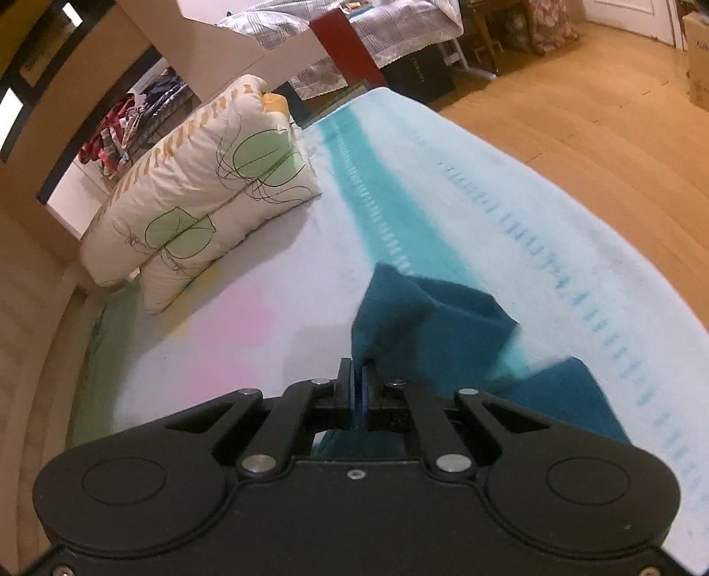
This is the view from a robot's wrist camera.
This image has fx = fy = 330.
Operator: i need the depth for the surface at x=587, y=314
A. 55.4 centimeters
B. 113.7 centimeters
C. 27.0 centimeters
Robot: C
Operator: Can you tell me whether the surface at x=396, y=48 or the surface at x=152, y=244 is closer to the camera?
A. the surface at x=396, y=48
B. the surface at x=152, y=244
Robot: B
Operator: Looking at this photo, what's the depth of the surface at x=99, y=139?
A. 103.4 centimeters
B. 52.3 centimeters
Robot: A
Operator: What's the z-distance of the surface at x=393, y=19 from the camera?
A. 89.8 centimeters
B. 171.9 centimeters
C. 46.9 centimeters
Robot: A
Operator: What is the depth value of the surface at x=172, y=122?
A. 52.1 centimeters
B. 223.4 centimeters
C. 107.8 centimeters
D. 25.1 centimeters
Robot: C
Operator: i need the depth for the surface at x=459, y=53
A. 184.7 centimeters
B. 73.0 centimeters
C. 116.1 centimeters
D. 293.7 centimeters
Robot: C
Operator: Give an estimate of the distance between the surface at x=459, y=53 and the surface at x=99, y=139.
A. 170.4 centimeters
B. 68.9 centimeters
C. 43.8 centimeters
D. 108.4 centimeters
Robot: A
